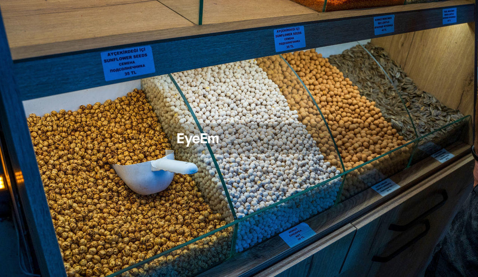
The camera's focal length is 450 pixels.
Relative to the camera, the metal drawer handle at (404, 246) sits at a depth of 1.4 m.
